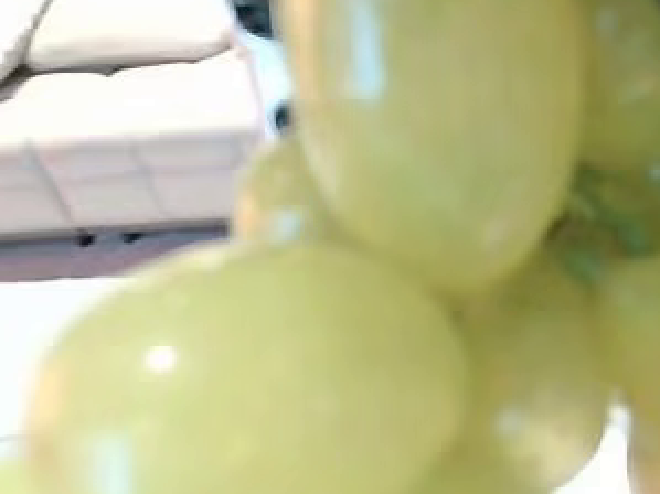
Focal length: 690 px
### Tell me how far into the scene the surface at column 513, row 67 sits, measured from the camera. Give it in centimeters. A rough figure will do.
6 centimeters

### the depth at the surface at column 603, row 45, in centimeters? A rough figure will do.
7 centimeters

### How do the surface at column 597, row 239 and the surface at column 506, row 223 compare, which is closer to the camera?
the surface at column 506, row 223

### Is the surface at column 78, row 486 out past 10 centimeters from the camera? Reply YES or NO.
NO

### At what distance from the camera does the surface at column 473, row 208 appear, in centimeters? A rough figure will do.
6 centimeters

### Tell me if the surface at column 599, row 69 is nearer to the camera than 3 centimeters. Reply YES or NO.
NO

